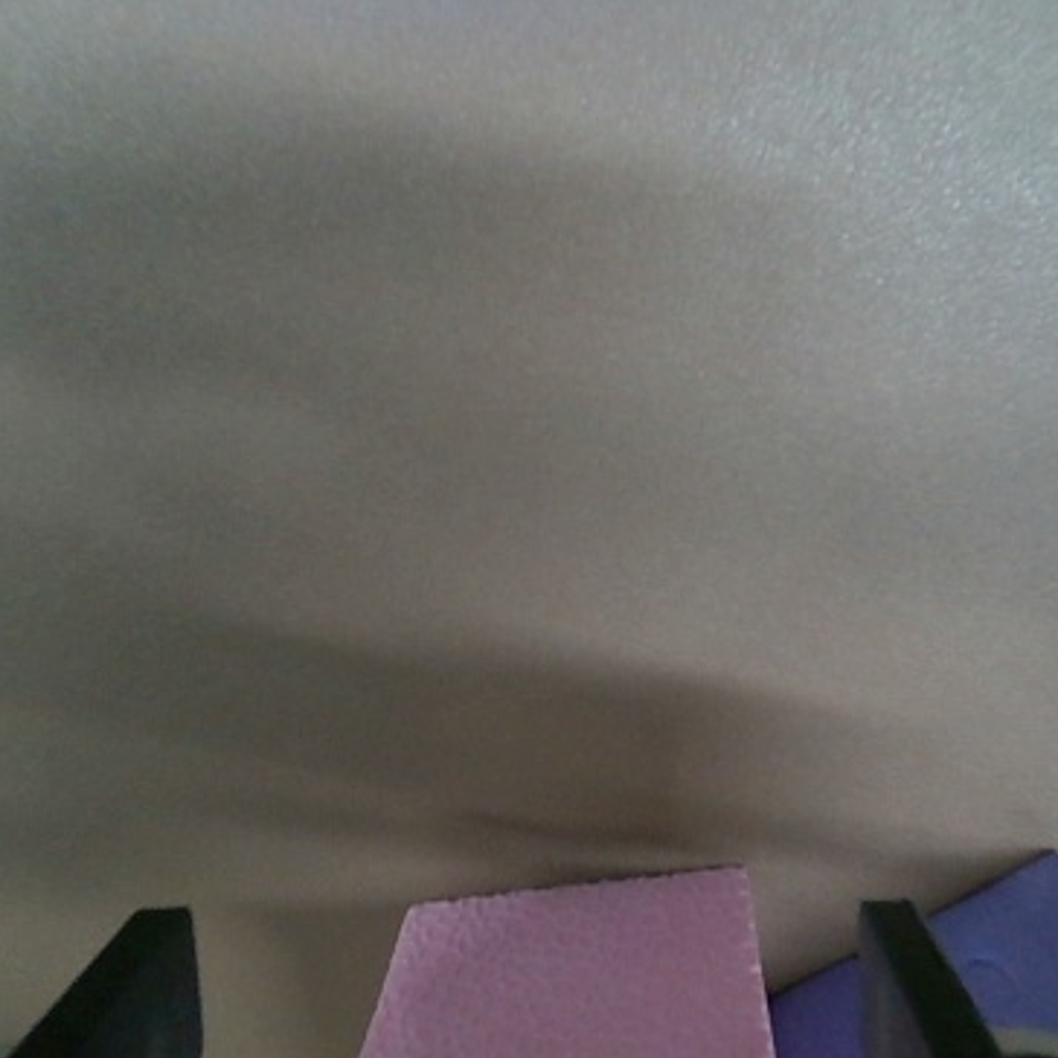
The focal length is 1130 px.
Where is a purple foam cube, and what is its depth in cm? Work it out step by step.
Pixel: (571, 1042)
Edge pixels: (367, 1036), (768, 1036)
Apparent span = 768 - 367 = 401 px
Real span ≈ 5.9 cm
Depth = focal length · real span / apparent span = 1130 · 5.9 / 401 = 16.6 cm
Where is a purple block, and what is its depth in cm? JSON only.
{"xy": [1047, 963], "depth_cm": 17.2}
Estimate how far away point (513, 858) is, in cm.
19.6
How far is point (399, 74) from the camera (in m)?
0.162
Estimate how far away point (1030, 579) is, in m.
0.181
